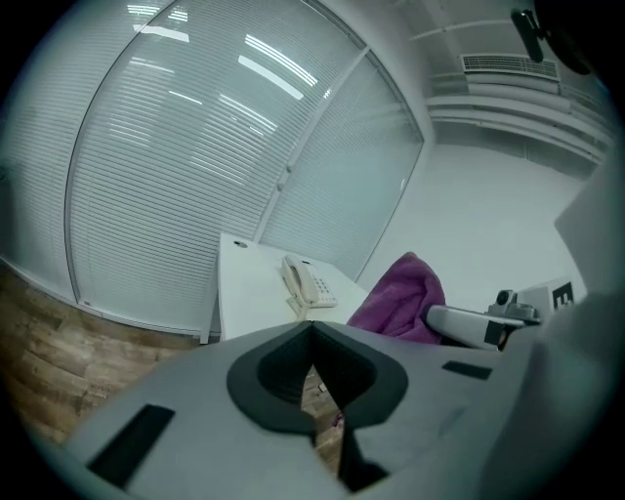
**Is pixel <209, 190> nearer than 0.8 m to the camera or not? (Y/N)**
Y

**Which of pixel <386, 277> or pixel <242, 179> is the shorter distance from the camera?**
pixel <386, 277>

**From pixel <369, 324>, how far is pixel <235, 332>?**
approx. 0.241 m

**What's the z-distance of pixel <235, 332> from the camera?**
approx. 0.238 m

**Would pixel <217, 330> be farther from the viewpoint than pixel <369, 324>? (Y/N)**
Y

